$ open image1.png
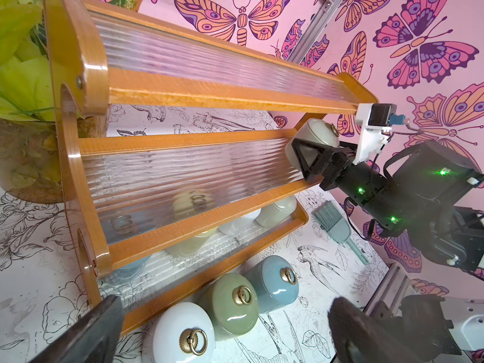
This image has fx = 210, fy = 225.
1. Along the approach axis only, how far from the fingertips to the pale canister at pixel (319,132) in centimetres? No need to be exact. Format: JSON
{"value_cm": 32}
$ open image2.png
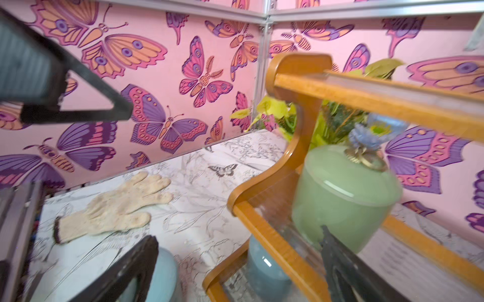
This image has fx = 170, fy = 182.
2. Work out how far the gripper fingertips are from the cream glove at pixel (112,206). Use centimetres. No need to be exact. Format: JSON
{"value_cm": 39}
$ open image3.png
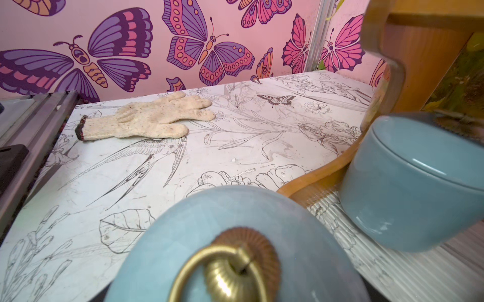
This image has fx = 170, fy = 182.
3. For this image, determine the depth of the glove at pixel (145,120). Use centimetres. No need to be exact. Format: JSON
{"value_cm": 28}
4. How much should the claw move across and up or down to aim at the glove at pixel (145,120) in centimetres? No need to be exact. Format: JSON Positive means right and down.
{"right_cm": -15, "down_cm": 0}
